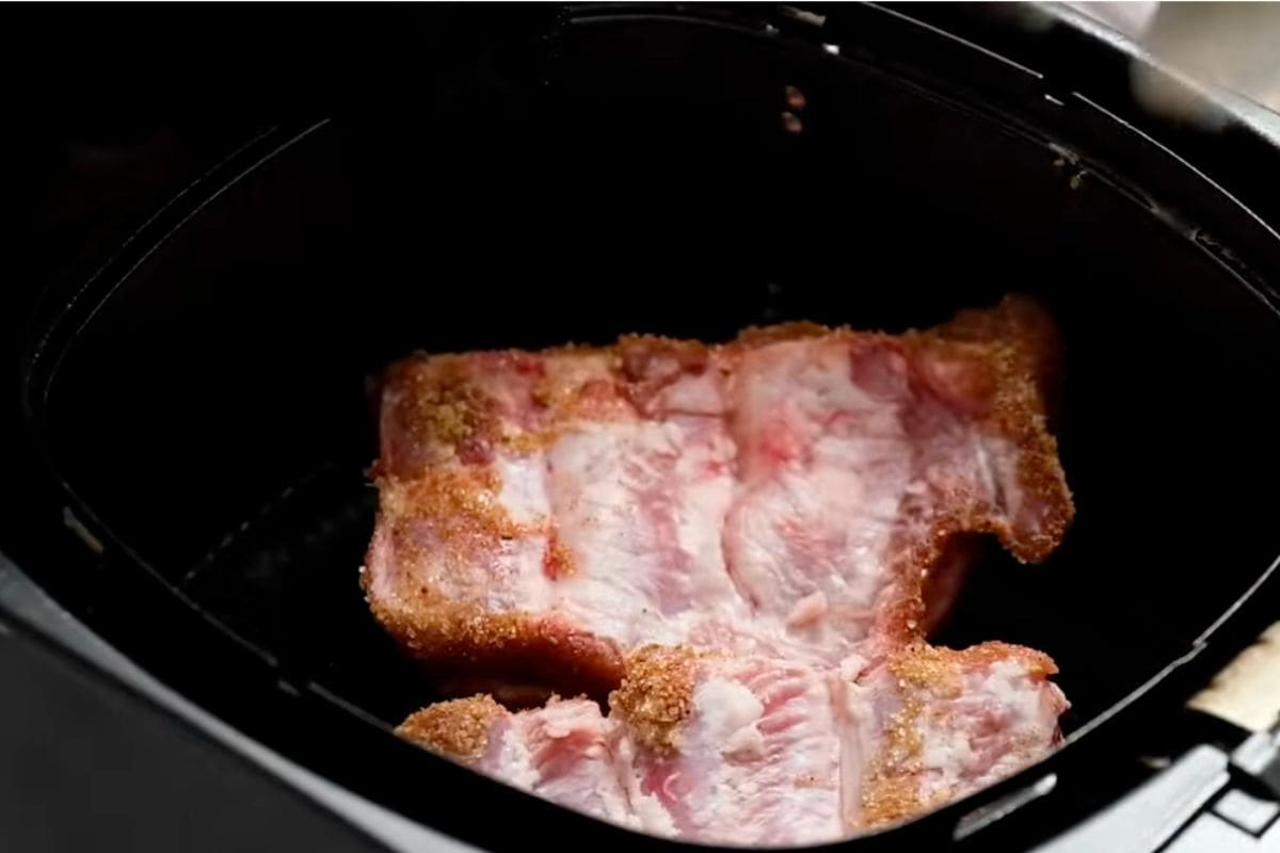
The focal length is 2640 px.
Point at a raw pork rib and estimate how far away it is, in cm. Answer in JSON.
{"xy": [700, 494], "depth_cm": 51.9}
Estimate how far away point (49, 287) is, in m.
0.476
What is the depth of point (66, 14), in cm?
47.7
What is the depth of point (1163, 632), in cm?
51.7
